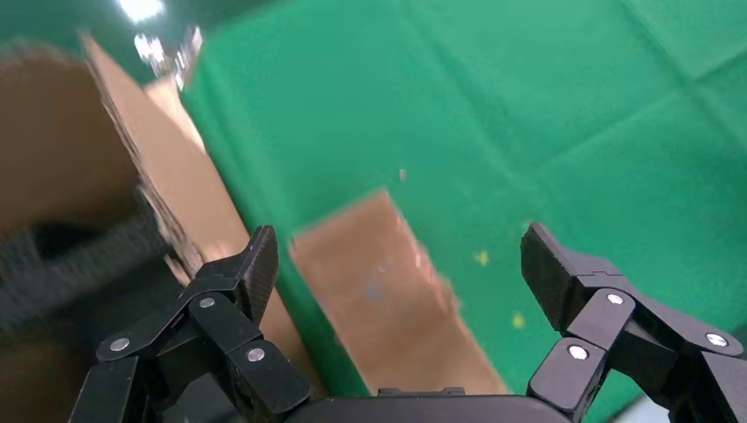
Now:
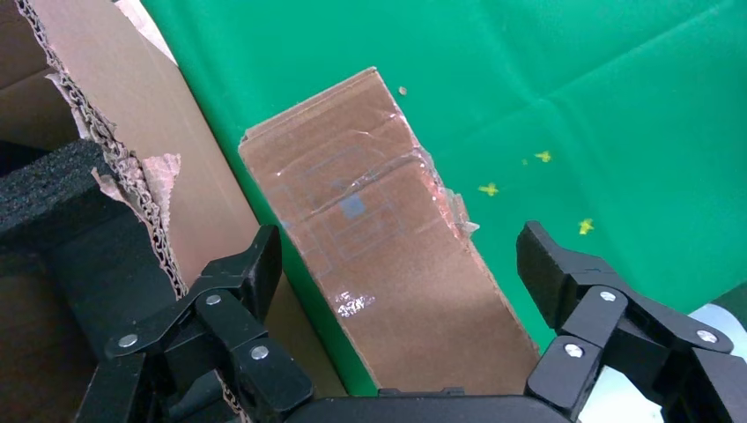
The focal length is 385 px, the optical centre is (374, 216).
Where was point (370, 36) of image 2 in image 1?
[373, 130]
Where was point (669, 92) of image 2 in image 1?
[633, 169]
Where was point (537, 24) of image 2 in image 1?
[515, 115]
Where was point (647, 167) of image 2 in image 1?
[622, 235]
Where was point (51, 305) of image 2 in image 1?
[83, 373]
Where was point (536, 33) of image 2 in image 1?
[514, 123]
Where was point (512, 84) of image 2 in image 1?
[496, 166]
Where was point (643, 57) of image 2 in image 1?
[607, 141]
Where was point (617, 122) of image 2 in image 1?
[591, 196]
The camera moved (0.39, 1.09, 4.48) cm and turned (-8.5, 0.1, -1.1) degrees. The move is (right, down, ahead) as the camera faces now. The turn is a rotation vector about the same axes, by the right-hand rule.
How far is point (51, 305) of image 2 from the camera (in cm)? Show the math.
Match in image 1: (83, 373)
Lens distortion: small
With the camera's turn undone = (83, 373) rotated by (8.5, -0.1, 1.1) degrees = (93, 305)
Disparity in x = 93 - 51 = 42 px
Pixels from centre = 93 - 374 = -281 px
Depth = (focal length * move right - pixels from centre * move ahead) / disparity = (385 * 0.39 - (-281) * 4.48) / 42 = (150.15 - (-1258.88)) / 42 = 1409.03 / 42 = 33.5 cm
